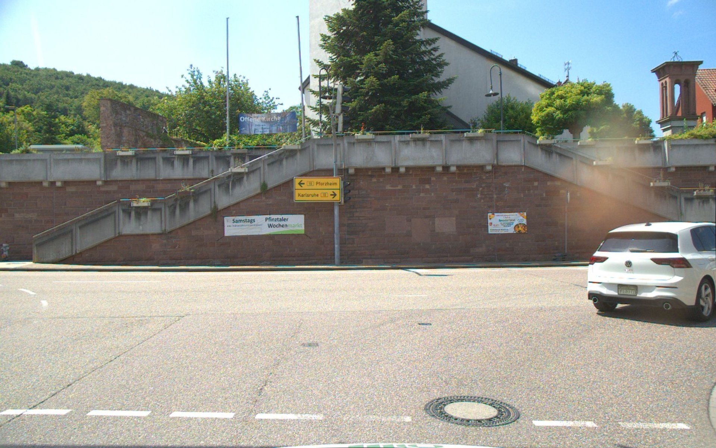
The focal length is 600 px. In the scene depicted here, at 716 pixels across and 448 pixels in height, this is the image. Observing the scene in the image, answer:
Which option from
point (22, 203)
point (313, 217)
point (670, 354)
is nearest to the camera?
point (670, 354)

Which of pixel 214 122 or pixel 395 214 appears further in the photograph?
pixel 214 122

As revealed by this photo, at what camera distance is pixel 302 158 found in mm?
26022

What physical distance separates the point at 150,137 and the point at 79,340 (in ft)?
101

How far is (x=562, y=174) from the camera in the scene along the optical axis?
26495 mm

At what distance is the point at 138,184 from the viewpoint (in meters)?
29.1

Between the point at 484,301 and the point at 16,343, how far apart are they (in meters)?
7.77

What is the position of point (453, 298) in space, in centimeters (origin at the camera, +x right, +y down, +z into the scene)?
(179, 148, 1197)

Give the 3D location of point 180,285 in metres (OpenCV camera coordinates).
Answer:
(-4.68, 1.58, 15.34)

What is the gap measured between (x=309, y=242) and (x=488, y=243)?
25.8 feet

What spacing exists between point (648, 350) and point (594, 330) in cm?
128

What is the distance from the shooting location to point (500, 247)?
26539 mm

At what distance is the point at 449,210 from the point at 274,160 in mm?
7951

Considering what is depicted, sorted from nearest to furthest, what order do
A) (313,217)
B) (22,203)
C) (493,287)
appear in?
(493,287) → (313,217) → (22,203)

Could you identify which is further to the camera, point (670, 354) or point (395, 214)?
point (395, 214)

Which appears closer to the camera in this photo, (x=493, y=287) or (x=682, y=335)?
(x=682, y=335)

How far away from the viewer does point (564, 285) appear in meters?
14.1

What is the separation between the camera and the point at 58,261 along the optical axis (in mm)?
26041

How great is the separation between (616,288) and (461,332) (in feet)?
9.14

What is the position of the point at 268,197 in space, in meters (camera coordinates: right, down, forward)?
(-4.17, -0.95, 26.39)

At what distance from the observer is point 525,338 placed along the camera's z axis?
8.03 metres

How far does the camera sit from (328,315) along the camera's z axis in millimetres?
10051

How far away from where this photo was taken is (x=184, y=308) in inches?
444
